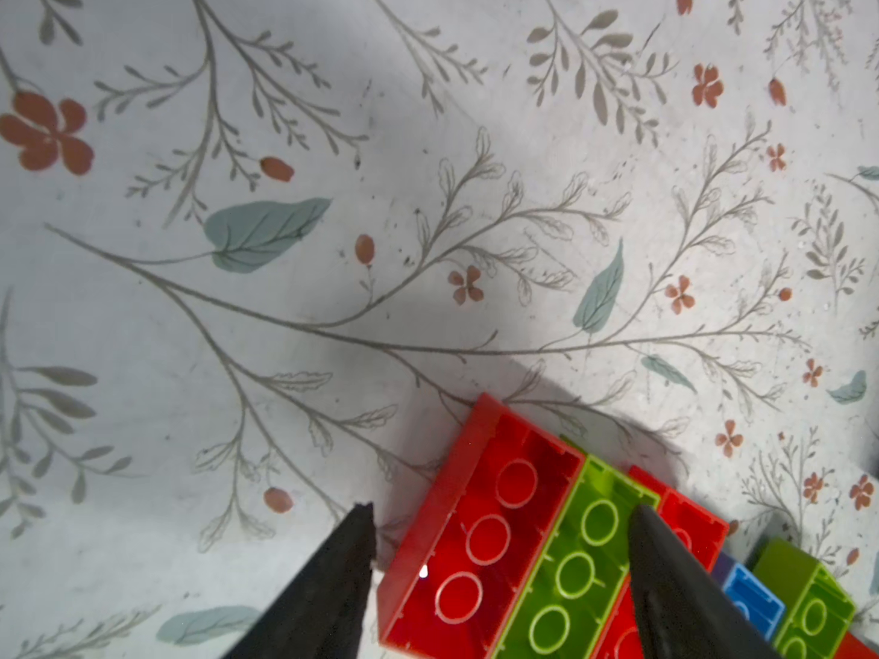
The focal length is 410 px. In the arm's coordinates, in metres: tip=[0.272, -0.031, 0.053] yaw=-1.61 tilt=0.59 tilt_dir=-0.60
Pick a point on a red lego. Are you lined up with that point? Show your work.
Red lego: pixel (476, 537)
Going straight down, the gripper lands at: (472, 487)
Offset right in the picture ≈ 0.002 m
Offset up in the picture ≈ -0.013 m
Picture right, in the arm's axes = (cos(yaw), sin(yaw)) = (cos(-1.61), sin(-1.61)) = (-0.039, -0.999)
Picture up, in the arm's axes = (-sin(yaw), cos(yaw)) = (0.999, -0.039)
Move = offset right × picture right + offset up × picture up = 0.002 × (-0.039, -0.999) + (-0.013) × (0.999, -0.039) = (-0.013, -0.001) m
Target = tip + move = (0.272, -0.031) + (-0.013, -0.001) = (0.259, -0.032) m
Length of the move = √((-0.013)² + (-0.001)²) = 0.013 m
Lined up (within 0.02 m)? 0.013 < 0.02, so yes
